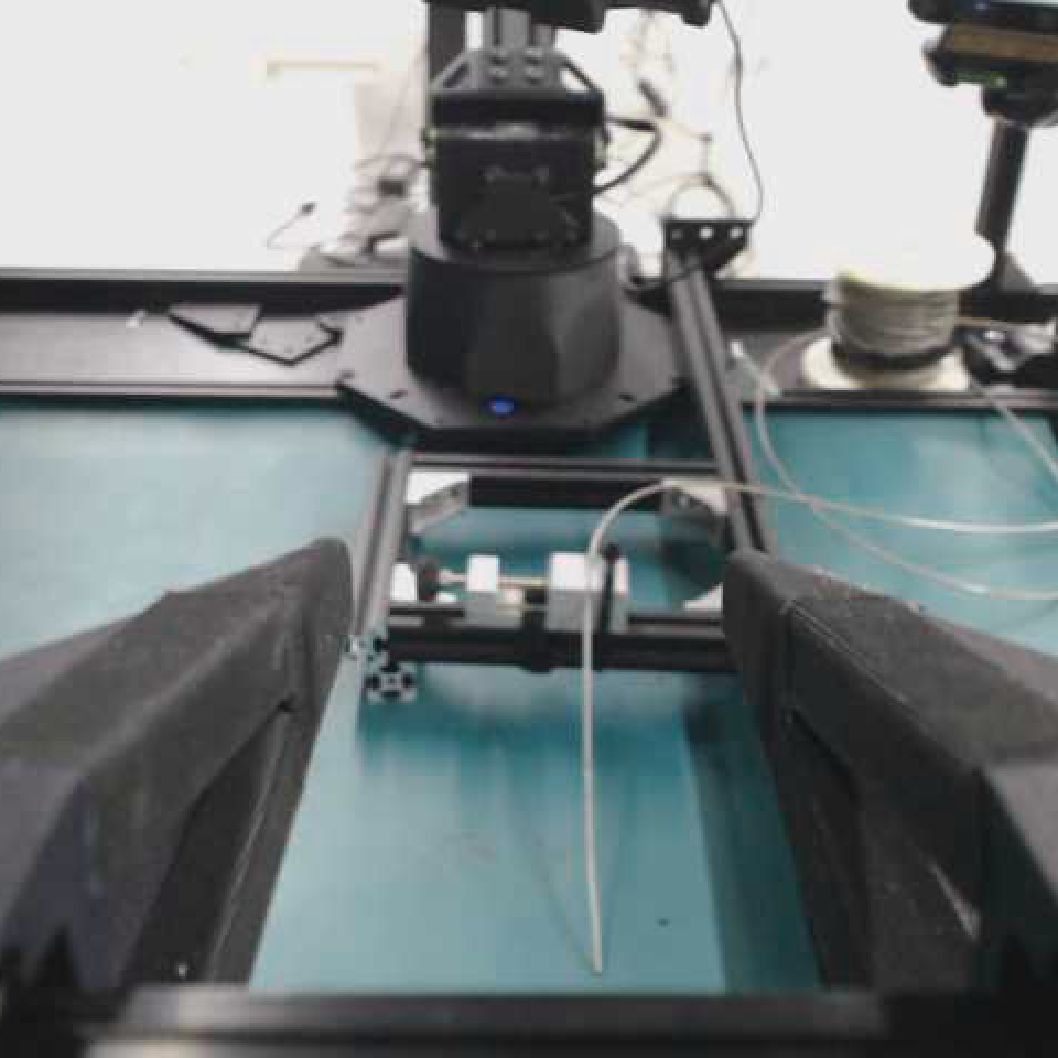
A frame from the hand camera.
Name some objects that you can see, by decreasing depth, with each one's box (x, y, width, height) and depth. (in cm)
1. black metal bracket: [663, 218, 89, 55], 94.6 cm
2. white wire spool: [802, 234, 194, 158], 82.6 cm

